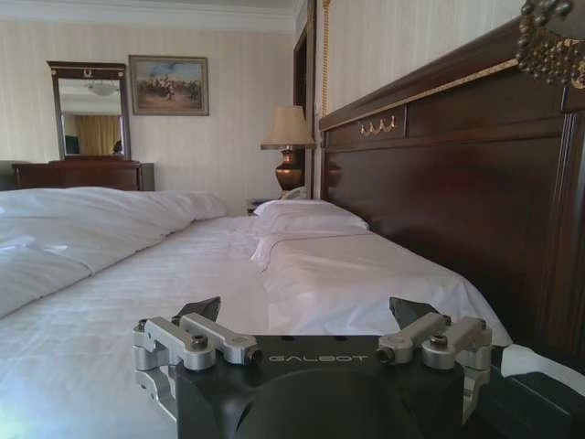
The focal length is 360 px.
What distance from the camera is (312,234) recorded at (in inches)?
45.84

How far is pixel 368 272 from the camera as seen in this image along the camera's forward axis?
30.12 inches

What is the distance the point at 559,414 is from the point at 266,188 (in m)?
3.799

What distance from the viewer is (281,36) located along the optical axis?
3810 mm

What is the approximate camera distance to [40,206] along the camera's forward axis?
3.138 ft

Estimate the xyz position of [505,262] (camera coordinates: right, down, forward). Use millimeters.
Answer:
(448, 85, 733)

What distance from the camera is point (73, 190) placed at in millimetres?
1093

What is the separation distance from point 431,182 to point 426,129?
0.158m

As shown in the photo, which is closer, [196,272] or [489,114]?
[489,114]

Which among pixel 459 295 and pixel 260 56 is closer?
pixel 459 295

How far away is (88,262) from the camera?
1037 mm

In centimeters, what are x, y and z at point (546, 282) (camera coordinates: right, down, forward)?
(44.9, 10.5, 61.8)

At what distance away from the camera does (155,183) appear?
3.906 m

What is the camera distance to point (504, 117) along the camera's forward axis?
2.389 feet

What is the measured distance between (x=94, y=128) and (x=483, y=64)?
387.2cm

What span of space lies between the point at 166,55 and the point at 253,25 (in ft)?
3.161

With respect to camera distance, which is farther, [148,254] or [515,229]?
[148,254]

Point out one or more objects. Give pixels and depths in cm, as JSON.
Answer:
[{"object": "mattress", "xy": [138, 293], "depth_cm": 95.1}]
